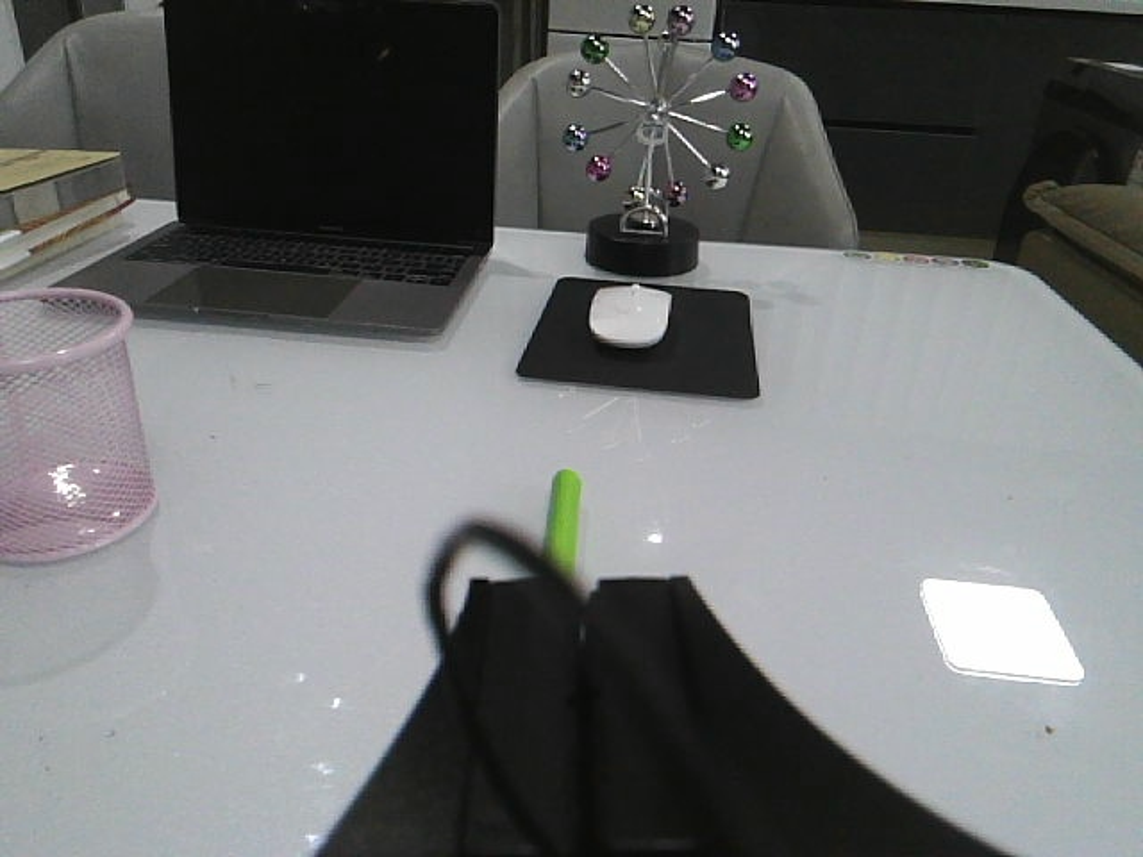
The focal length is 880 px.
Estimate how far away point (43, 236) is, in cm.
73.5
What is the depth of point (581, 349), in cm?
63.4
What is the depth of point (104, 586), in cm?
38.7
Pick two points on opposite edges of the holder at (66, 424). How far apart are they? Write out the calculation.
Physical span: about 12.7 cm
Opposite edges: (78, 290), (78, 556)
Span in the image = 556 - 290 = 266 px
